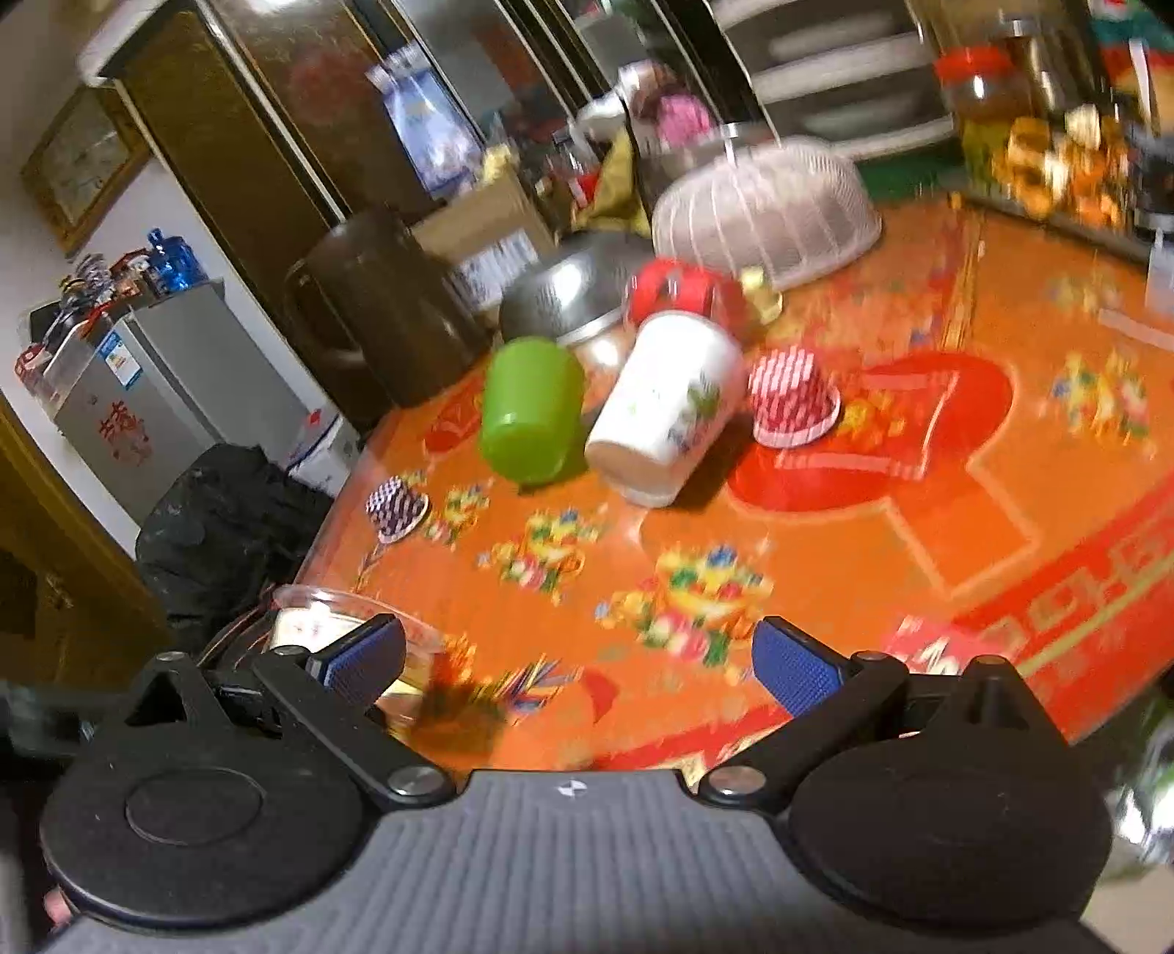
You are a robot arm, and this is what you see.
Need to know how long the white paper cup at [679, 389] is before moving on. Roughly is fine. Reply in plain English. The maximum extent of the white paper cup at [679, 389] is roughly 4in.
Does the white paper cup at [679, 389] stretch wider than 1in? yes
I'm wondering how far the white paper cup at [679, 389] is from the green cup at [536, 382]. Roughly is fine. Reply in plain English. The green cup at [536, 382] and the white paper cup at [679, 389] are 5in apart.
